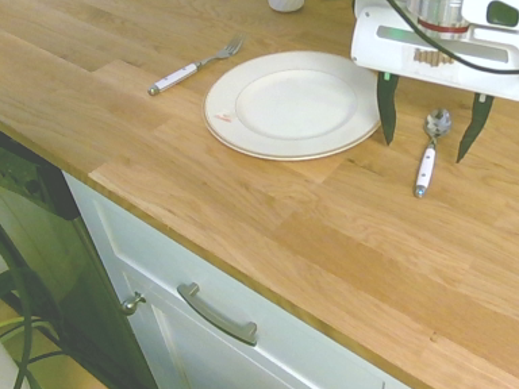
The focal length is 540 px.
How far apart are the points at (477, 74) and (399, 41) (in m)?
0.090
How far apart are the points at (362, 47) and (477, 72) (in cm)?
12.8
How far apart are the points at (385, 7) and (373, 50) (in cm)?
5.1
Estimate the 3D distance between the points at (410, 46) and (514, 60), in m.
0.107
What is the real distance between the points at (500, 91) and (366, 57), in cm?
14.9
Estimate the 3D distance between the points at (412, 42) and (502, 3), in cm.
10.4
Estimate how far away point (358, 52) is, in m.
0.598
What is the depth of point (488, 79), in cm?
55.0
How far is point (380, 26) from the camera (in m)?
0.576
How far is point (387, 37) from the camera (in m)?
0.576
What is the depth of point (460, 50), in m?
0.551
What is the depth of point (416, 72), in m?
0.580
